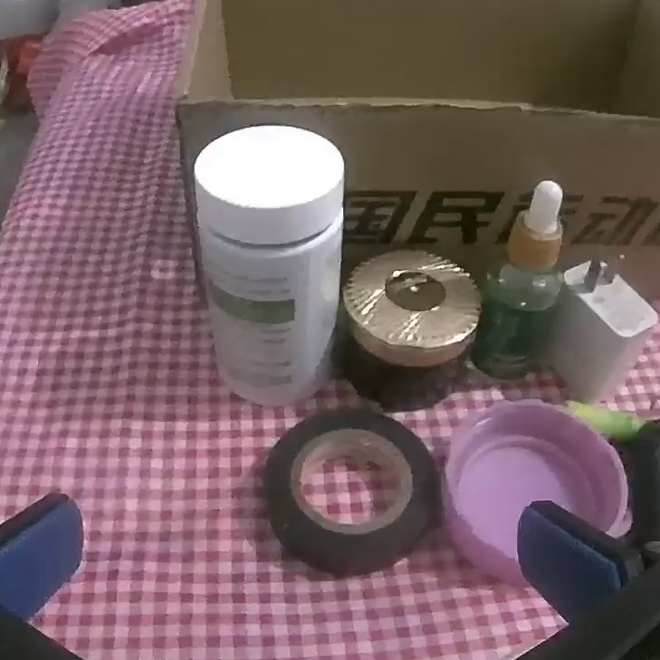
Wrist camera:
Checking: how far is the purple lid from my camera right now (inches)? Leave out the unit.
Answer:
10.5
Am I right that the white jar is wider than 0.83 inches?
Answer:
yes
What is the true 3D distance from the purple lid at <521, 453> to the cardboard box at <456, 81> (inches)? Leave out the unit.
Answer:
11.6
i need the depth for the white jar
Use inches. Leave out the unit.
Answer:
8.6
